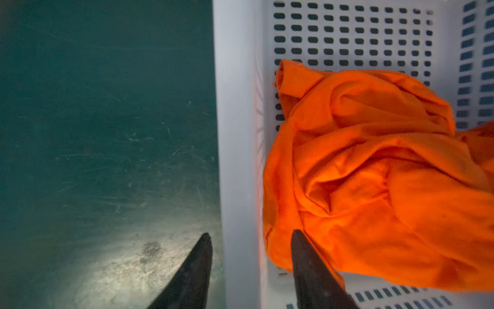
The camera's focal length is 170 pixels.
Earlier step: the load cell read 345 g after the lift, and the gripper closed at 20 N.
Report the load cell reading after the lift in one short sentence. The load cell read 345 g after the lift.
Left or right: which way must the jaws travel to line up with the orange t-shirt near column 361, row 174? Right
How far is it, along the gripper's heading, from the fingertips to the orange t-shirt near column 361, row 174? 4.5 cm
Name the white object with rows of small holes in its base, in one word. Basket
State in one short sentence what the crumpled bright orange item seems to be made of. It seems to be made of fabric.
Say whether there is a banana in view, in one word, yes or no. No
